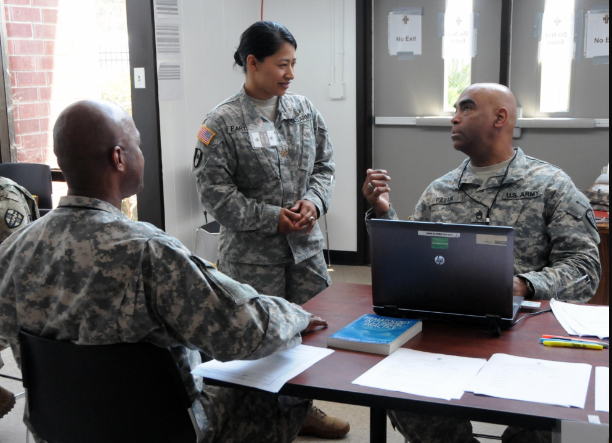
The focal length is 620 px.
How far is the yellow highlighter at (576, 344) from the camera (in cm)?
151.7
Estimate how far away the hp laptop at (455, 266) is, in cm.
161.3
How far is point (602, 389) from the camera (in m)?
1.265
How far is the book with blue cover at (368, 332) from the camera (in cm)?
157.7
